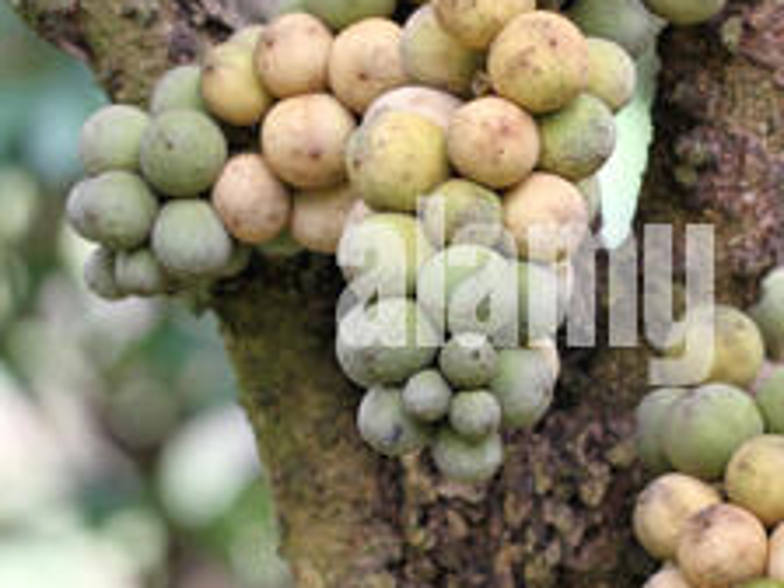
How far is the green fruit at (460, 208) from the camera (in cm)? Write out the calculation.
Edges: (418, 213), (502, 213)
Actual span ≈ 2.5 cm
Span in pixels = 502 - 418 = 84 px
Focal length ≈ 3960 px
Depth = focal length × actual span / span in pixels = 3960 × 2.5 / 84 = 117.9 cm
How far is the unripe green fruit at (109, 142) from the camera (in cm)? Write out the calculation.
Edges: (81, 131), (146, 131)
Actual span ≈ 2.0 cm
Span in pixels = 146 - 81 = 65 px
Depth = focal length × actual span / span in pixels = 3960 × 2.0 / 65 = 121.8 cm
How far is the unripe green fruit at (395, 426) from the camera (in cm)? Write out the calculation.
Edges: (391, 389), (391, 457)
Actual span ≈ 2.0 cm
Span in pixels = 457 - 389 = 68 px
Depth = focal length × actual span / span in pixels = 3960 × 2.0 / 68 = 116.5 cm
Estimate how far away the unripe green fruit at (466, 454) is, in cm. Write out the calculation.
Edges: (431, 457), (503, 457)
Actual span ≈ 2.1 cm
Span in pixels = 503 - 431 = 72 px
Depth = focal length × actual span / span in pixels = 3960 × 2.1 / 72 = 115.5 cm
